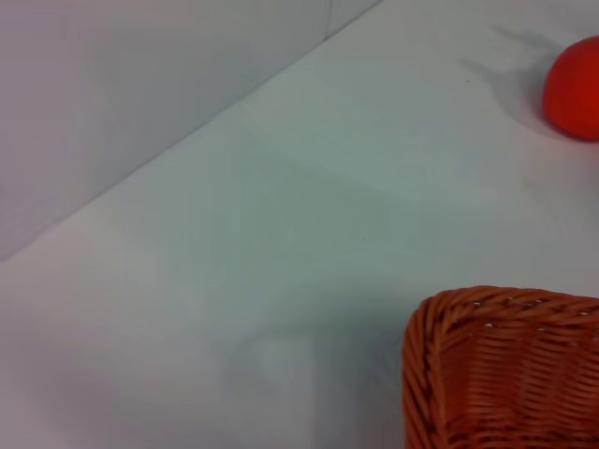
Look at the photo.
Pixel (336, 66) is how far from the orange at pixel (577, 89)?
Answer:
Best guess: 19.2 cm.
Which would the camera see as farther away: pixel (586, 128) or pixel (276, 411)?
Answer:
The farther one is pixel (586, 128).
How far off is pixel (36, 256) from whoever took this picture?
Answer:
36.3 cm or so.
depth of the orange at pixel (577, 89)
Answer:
Approximately 44.5 cm.
